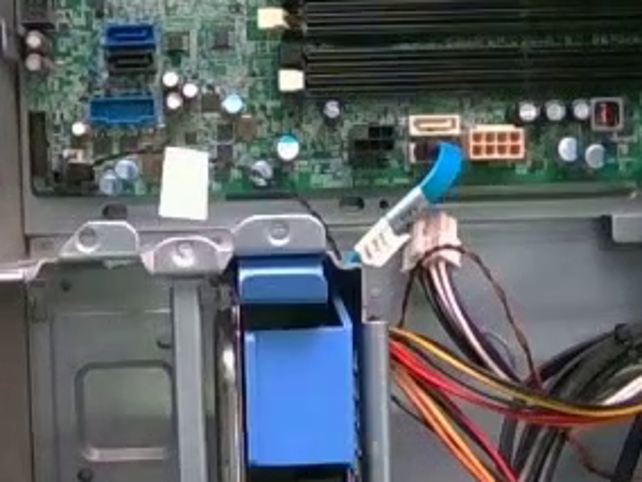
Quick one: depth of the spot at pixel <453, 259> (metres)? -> About 0.316 m
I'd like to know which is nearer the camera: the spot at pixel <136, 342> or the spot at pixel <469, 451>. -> The spot at pixel <469, 451>
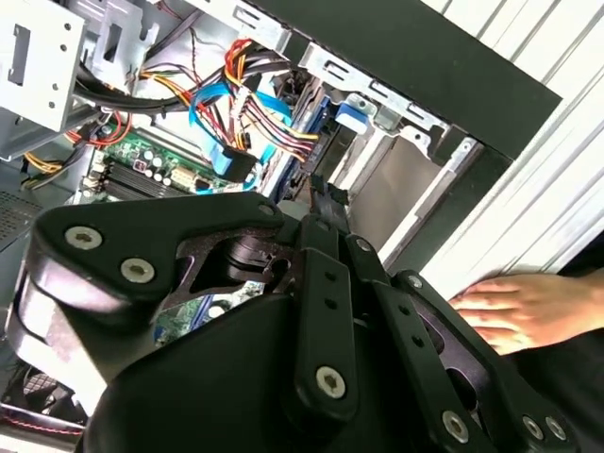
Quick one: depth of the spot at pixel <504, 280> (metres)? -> About 0.432 m
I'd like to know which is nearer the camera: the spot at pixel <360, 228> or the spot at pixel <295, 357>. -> The spot at pixel <295, 357>
